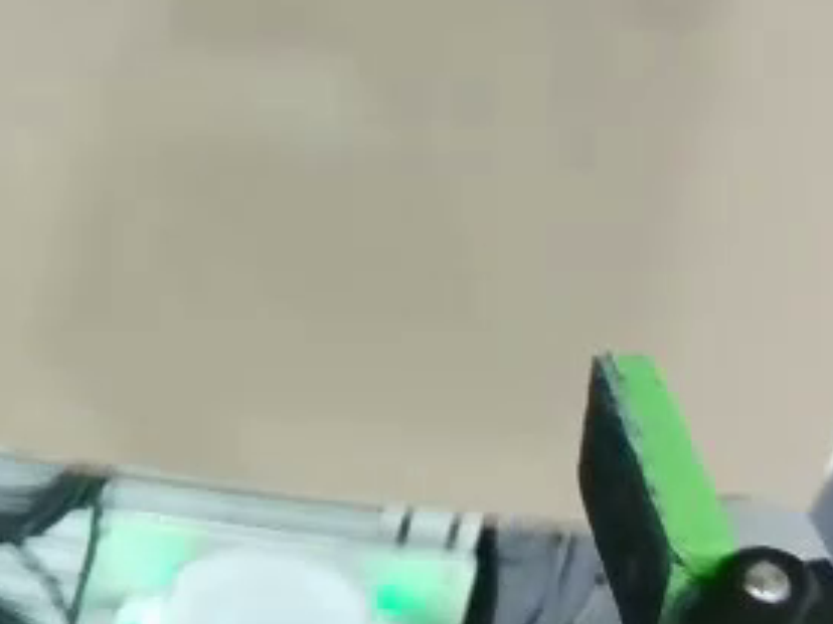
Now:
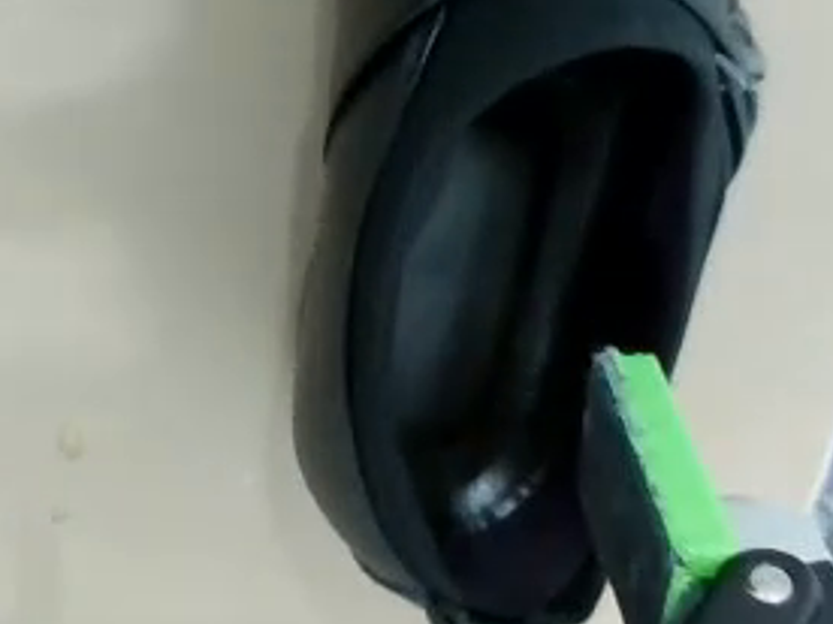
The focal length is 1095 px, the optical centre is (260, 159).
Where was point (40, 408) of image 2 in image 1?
out of view
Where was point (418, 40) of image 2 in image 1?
out of view
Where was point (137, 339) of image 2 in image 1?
out of view
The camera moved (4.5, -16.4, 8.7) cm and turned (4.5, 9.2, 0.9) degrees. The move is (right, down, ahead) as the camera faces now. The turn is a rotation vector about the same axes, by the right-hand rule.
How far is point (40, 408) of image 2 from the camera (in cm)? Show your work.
Match in image 1: out of view, so can't triangulate
Estimated depth ≈ 27.0 cm
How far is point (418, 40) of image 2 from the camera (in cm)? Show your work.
Match in image 1: out of view, so can't triangulate
Estimated depth ≈ 16.5 cm
